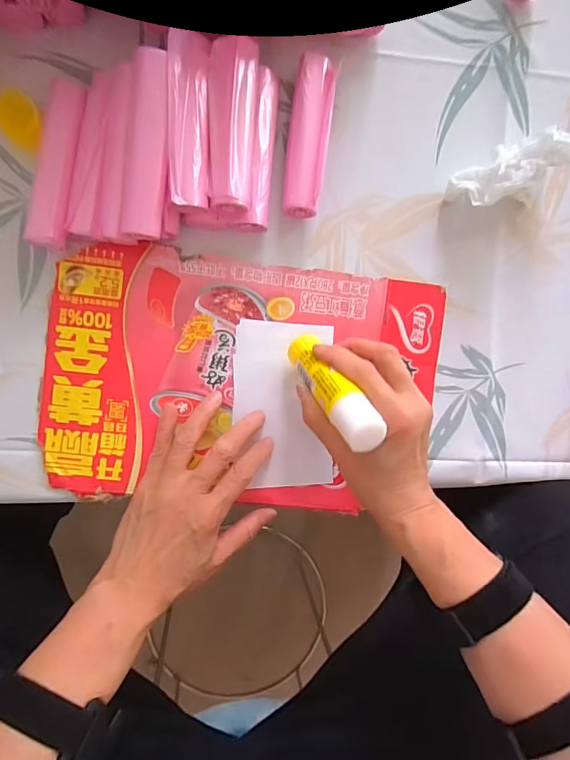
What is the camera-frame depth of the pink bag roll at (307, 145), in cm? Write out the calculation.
Edges: (320, 53), (298, 218)
Real span parallel to the image plane ≈ 13.4 cm
Span in the image = √((320 − 298)² + (218 − 53)²) = 166 px
Focal length ≈ 440 px
Depth = focal length × real span / span in the image = 440 × 13.4 / 166 = 35.5 cm
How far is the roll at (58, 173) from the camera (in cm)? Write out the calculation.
Edges: (66, 80), (44, 247)
Real span parallel to the image plane ≈ 12.9 cm
Span in the image = √((66 − 44)² + (247 − 80)²) = 168 px
Depth = focal length × real span / span in the image = 440 × 12.9 / 168 = 33.8 cm
